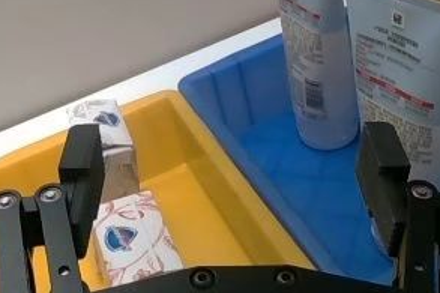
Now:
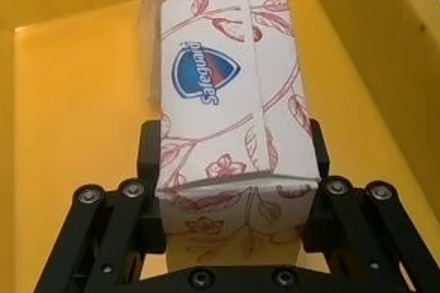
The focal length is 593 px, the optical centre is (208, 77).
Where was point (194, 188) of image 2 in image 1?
out of view
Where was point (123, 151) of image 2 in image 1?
out of view
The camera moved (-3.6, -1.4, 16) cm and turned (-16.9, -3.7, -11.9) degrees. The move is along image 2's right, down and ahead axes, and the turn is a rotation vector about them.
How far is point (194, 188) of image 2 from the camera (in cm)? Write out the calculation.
Same point in image 1: out of view, so can't triangulate
Depth ≈ 14.3 cm
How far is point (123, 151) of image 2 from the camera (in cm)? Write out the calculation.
Same point in image 1: out of view, so can't triangulate
Depth ≈ 25.4 cm
